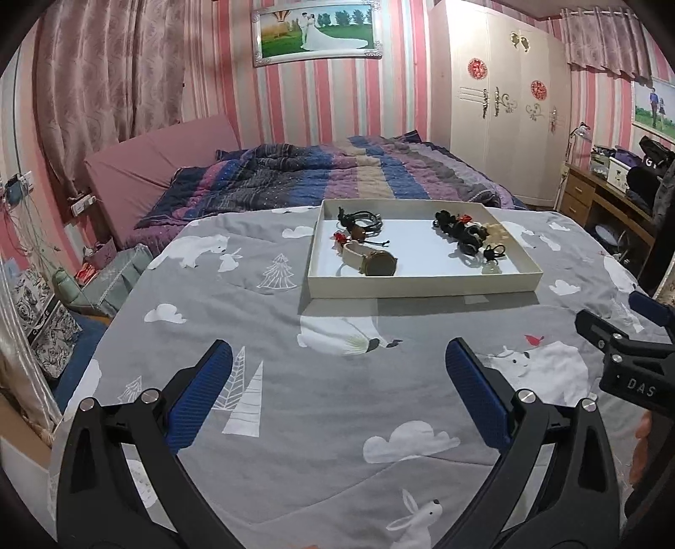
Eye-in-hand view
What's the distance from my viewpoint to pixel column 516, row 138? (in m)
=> 1.93 m
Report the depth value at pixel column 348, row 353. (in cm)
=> 26 cm
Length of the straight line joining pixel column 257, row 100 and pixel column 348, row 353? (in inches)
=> 119 in
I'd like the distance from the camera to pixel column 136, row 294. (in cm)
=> 34 cm
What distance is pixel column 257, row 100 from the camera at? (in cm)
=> 237 cm
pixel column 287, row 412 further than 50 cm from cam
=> No
